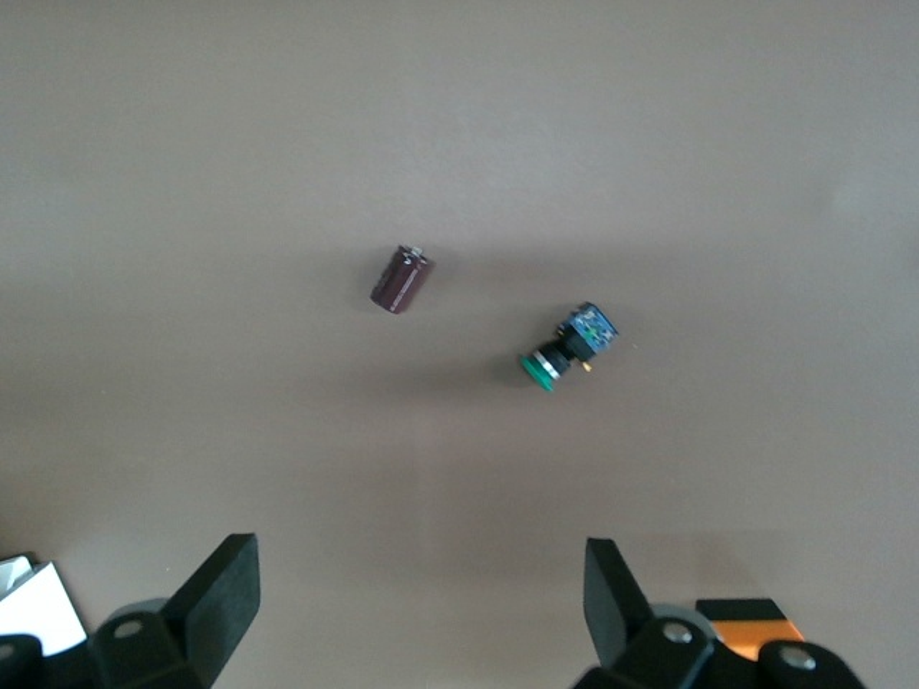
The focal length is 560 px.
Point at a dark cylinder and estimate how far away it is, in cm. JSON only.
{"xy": [399, 277], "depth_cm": 45.2}
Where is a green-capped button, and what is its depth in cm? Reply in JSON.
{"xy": [567, 349], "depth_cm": 46.8}
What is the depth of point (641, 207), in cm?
45.5
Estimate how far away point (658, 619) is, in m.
0.11
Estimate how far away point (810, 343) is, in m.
0.48
